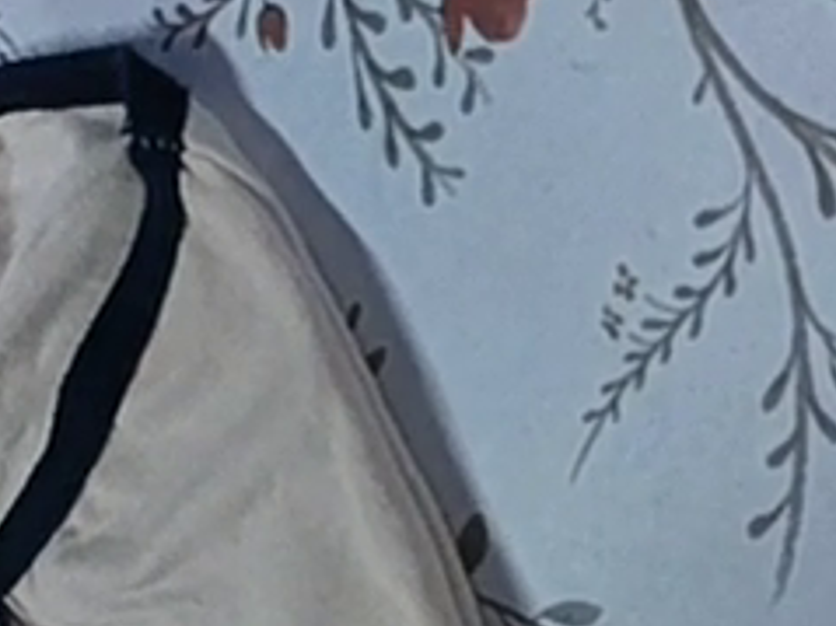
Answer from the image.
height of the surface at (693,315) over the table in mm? 0
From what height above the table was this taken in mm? 96
